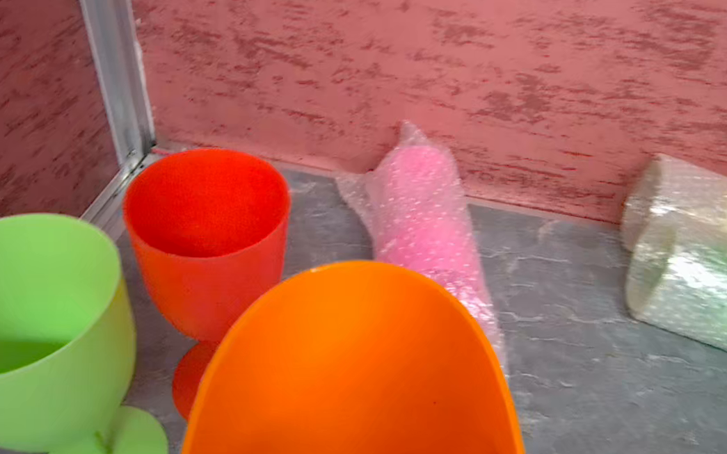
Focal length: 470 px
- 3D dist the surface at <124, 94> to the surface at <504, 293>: 45.7 centimeters
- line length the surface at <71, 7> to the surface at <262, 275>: 38.2 centimeters
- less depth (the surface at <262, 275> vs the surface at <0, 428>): the surface at <0, 428>
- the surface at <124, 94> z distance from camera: 52.4 centimeters
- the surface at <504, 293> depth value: 44.9 centimeters
